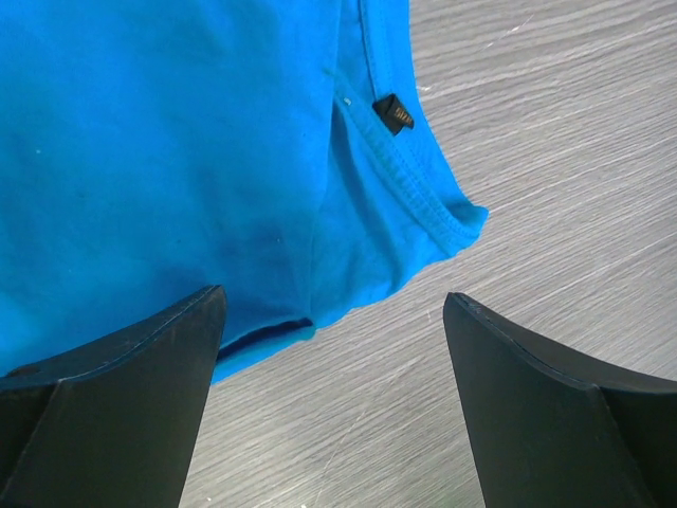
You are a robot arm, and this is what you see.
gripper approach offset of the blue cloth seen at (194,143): 4cm.
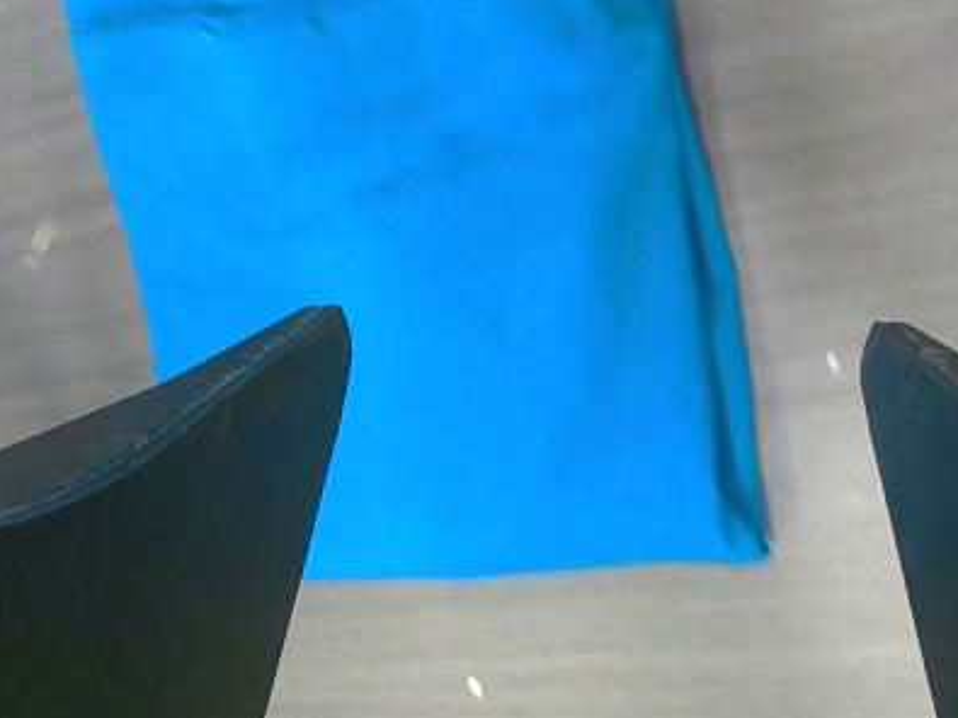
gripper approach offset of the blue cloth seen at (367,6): 15cm.
